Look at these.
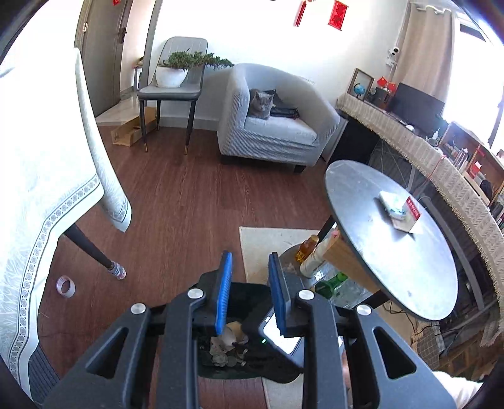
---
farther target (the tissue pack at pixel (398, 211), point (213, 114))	point (213, 114)
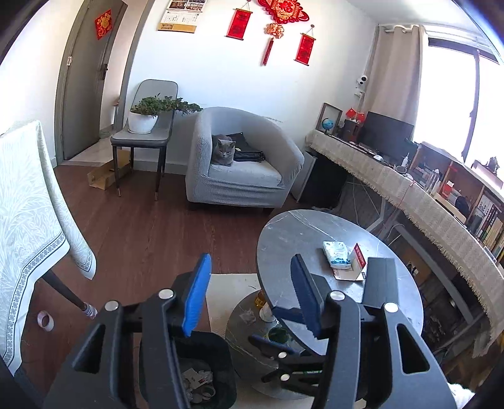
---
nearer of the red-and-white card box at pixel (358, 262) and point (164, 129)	the red-and-white card box at pixel (358, 262)
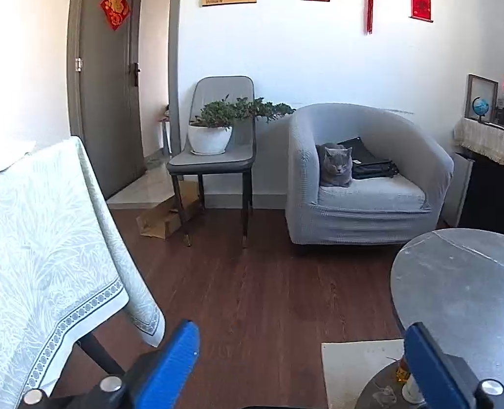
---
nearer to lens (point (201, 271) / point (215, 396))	point (215, 396)
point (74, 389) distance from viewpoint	71.3cm
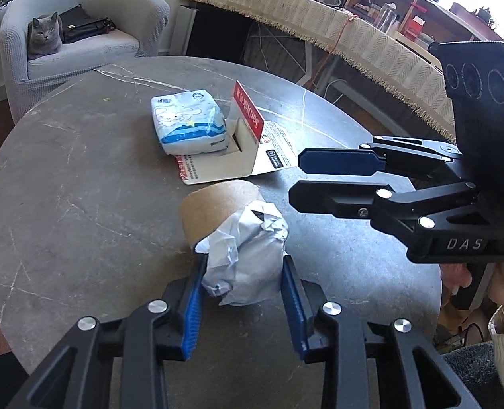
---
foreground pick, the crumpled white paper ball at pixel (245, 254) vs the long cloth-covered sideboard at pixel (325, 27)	the crumpled white paper ball
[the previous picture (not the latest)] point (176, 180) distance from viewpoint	144.2cm
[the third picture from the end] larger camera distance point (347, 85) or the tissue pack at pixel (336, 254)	point (347, 85)
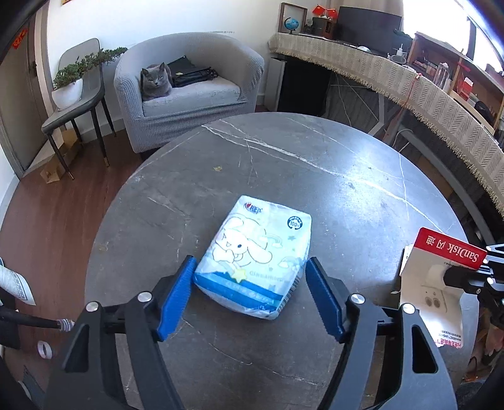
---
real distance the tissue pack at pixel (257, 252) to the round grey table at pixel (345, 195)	12.3cm
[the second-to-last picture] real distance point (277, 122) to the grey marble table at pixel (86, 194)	21.6cm
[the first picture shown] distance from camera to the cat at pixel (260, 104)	94.4cm
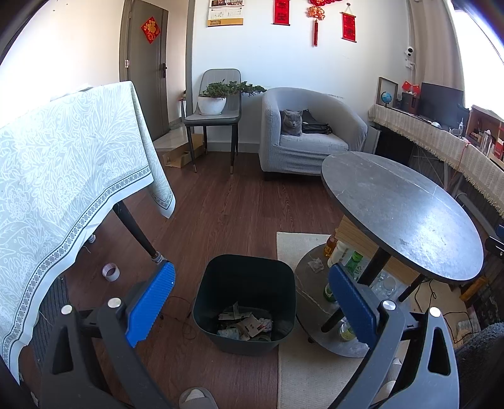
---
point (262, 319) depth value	58.2cm
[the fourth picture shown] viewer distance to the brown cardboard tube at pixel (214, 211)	10.7cm
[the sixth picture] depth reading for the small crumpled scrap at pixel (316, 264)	65.2cm
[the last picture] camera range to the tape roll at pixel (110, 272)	68.8cm
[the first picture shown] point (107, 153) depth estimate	107.9cm
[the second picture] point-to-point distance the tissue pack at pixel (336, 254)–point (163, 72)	167.7cm
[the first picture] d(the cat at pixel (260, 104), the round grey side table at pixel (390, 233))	91.5cm
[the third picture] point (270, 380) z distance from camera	76.9cm
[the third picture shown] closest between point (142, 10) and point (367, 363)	point (367, 363)
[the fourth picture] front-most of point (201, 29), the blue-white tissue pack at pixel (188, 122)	the blue-white tissue pack at pixel (188, 122)
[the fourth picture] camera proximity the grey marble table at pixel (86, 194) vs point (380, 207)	point (380, 207)
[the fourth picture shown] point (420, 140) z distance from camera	16.1cm
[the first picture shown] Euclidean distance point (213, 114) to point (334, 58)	122.1cm
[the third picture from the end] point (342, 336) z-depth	6.4cm
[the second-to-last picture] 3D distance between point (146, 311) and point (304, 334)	9.4cm
